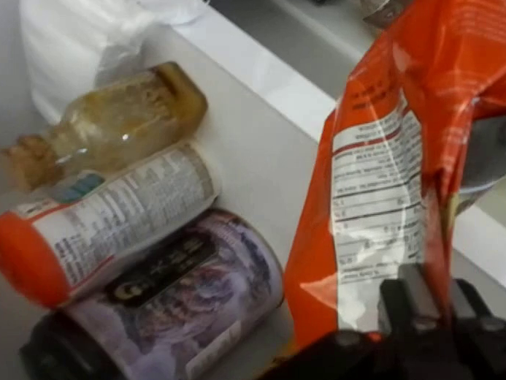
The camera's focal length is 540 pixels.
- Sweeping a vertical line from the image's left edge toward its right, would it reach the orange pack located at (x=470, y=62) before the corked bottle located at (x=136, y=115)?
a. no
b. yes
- a.
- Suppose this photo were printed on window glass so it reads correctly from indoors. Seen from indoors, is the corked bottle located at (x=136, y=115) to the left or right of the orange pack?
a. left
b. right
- a.
